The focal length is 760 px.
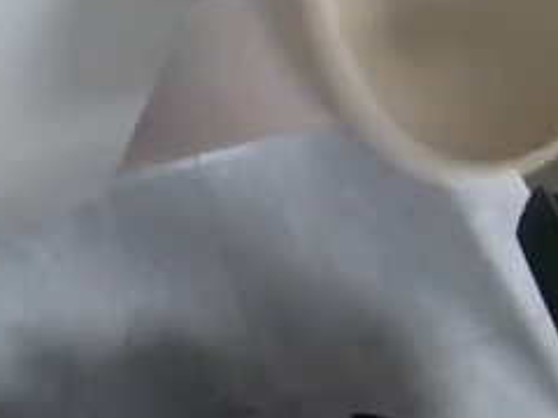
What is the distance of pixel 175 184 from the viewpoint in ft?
2.45

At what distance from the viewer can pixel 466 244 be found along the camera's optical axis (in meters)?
0.86

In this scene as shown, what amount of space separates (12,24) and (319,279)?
1.824 ft

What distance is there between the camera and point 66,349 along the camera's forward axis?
69.5cm

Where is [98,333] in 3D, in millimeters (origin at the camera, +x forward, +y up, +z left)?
(708, -119, 172)

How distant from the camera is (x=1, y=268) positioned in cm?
67.9

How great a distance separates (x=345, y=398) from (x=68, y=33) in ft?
1.90

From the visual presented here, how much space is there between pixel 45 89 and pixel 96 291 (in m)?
0.40

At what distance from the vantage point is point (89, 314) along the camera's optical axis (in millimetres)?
708

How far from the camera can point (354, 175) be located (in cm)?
81.8

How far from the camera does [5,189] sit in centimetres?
49.8

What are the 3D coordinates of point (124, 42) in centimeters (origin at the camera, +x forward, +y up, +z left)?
(33.0, 7.2, 6.7)

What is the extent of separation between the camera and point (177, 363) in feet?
2.40

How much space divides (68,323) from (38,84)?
407 mm

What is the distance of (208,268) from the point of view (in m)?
0.75

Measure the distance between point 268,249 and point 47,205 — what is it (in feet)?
0.83

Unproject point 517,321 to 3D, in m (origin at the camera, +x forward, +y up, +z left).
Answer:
(0.879, -0.127, -0.264)

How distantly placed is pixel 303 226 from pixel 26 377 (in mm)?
313
